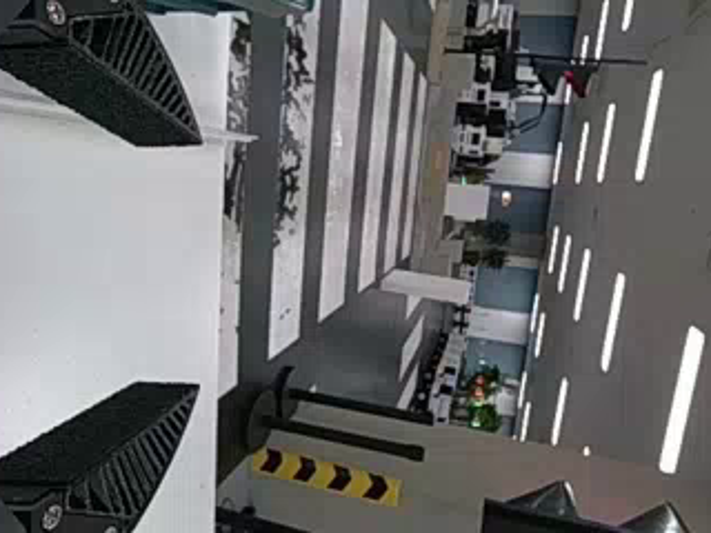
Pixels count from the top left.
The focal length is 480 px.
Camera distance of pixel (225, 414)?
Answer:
Approx. 2.23 metres.
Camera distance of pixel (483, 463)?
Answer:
Approx. 2.63 metres.
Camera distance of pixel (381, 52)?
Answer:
Approx. 3.87 metres.
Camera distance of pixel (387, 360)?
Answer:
Approx. 5.89 metres.
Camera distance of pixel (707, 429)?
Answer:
Approx. 3.21 metres.
